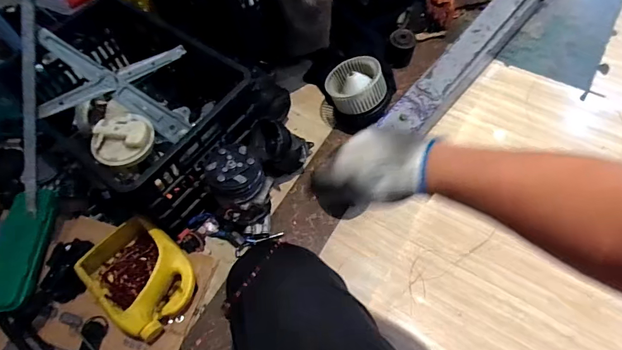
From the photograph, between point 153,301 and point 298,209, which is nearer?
point 153,301

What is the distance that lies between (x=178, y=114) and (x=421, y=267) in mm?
657

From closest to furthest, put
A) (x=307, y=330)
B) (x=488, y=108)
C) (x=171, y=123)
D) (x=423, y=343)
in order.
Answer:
(x=307, y=330) < (x=423, y=343) < (x=171, y=123) < (x=488, y=108)

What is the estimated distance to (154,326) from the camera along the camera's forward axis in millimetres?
761

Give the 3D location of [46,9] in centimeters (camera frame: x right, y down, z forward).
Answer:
(-81.8, -51.0, 120.8)

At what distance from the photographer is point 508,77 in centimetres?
112.2

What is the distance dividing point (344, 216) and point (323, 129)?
0.27 meters

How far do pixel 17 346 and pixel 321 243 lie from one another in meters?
0.65

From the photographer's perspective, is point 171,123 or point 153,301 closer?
point 153,301

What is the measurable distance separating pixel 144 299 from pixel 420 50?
3.288 feet

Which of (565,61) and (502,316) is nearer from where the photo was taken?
(502,316)

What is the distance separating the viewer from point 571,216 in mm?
290

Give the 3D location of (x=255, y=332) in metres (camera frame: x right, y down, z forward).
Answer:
(-0.061, 0.172, 0.426)

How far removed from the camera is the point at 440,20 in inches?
47.24

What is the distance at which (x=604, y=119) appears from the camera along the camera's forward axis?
1030mm

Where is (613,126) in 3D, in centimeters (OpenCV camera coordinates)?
(79.0, -12.8, 102.2)

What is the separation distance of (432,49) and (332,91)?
41.5 centimetres

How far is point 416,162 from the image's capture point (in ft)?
1.24

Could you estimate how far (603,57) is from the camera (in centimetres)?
113.6

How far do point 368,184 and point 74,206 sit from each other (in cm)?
88.6

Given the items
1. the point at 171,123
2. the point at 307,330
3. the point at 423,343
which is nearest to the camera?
the point at 307,330

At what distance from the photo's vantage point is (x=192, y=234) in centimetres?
91.2

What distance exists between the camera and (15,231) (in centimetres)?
83.8
